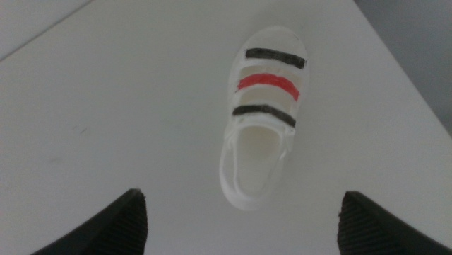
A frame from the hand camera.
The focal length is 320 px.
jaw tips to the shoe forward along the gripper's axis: 9 cm
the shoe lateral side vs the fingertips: right
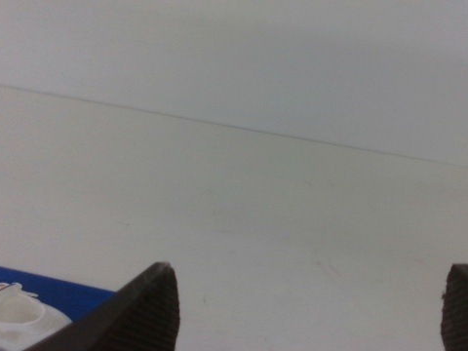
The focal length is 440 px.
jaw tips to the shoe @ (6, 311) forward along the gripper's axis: 23 cm
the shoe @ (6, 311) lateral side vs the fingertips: left
